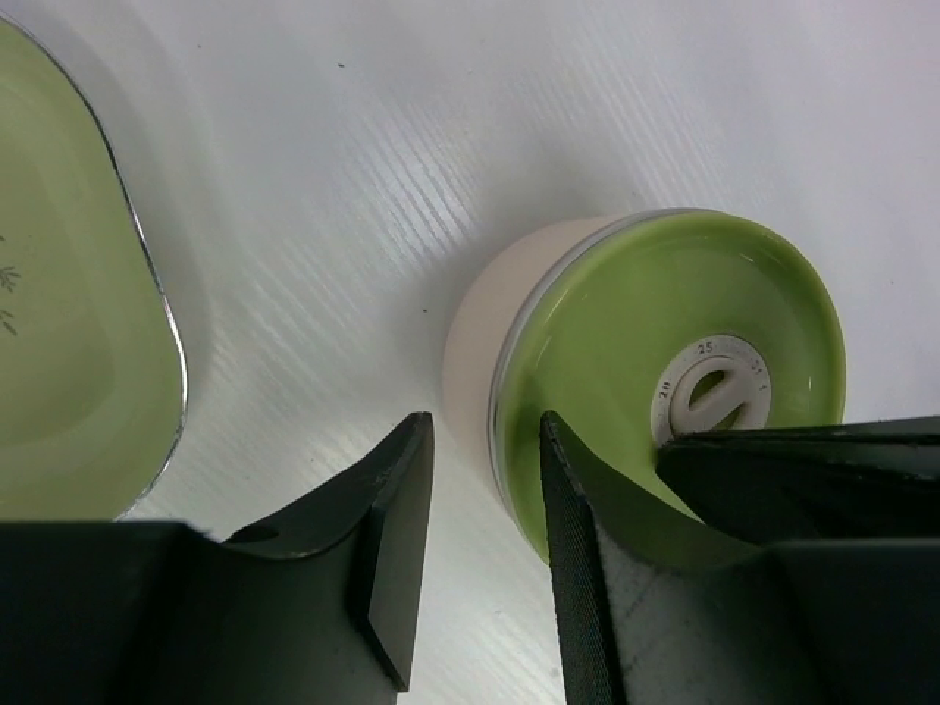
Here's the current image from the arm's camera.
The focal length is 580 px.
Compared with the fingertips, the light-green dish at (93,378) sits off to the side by 11 centimetres to the left.
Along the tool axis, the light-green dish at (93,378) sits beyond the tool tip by 2 centimetres.
